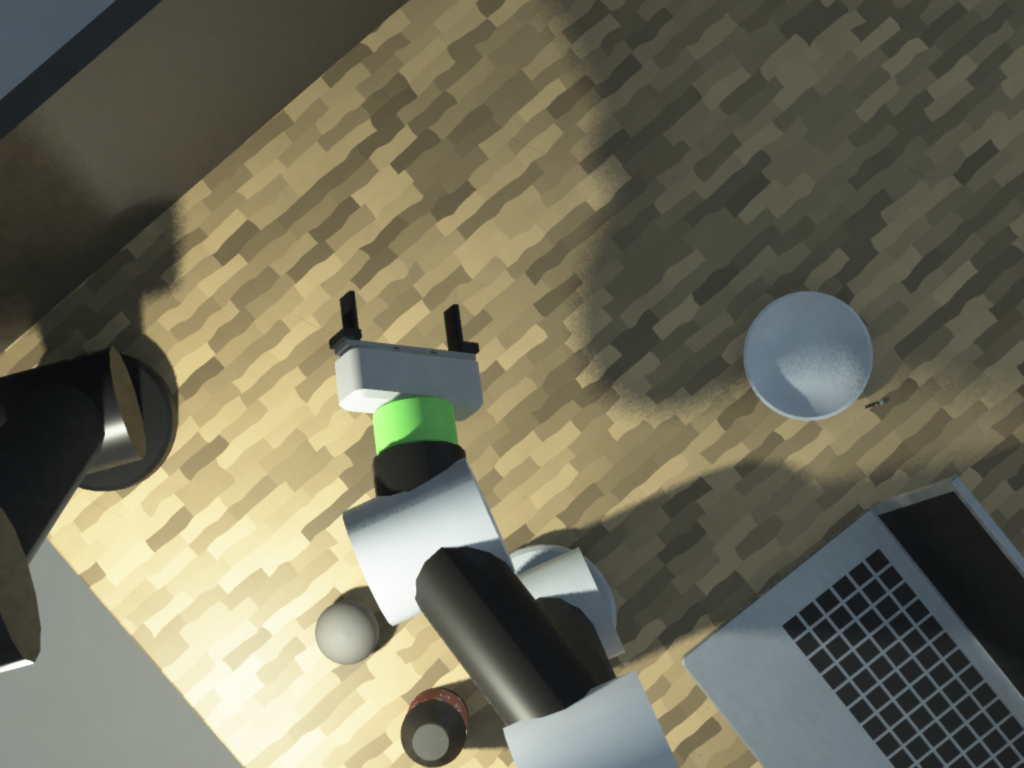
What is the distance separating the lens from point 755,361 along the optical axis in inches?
76.15

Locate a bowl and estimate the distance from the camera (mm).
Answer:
[808,356], 1943 mm

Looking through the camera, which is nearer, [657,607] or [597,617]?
[597,617]

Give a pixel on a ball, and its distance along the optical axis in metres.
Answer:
(347, 632), 1.885 metres

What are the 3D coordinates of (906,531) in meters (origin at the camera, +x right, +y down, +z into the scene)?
(0.345, 0.129, 1.888)

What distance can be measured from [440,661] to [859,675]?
375 mm

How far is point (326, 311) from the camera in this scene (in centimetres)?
195.0

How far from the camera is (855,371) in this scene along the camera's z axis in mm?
1934

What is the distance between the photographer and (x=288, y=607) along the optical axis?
1943 mm

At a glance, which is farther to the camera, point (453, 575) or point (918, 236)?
point (918, 236)

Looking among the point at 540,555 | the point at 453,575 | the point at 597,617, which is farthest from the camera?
the point at 540,555

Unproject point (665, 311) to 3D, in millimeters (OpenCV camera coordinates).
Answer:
(139, -65, 1949)

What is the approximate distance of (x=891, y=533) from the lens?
192.4 centimetres

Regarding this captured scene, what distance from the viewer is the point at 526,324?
194.9 centimetres

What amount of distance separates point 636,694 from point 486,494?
0.441 metres

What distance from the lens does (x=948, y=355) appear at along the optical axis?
1946 mm

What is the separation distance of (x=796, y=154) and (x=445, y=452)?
1.599 feet

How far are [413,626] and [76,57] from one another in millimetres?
715

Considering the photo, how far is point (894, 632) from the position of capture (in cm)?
192.7
